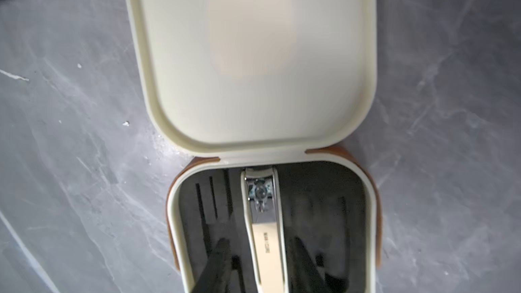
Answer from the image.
Tell me how much farther the gripper must advance to line up with the small cream-handled clipper at (261, 196). I need it in m. Number only. 0.027
Tell me how much farther the gripper must advance to line up with the lid at (252, 0). I need it in m. Number only. 0.060
what in-plane offset gets the end effector aligned with the lid at (252, 0) in the wrist cam view
I need it in m. 0.001 to the right, then 0.088 up
how far to strafe and how far to raise or lower to aim at the small cream-handled clipper at (261, 196)
I need it in m. 0.007 to the right, then 0.003 up
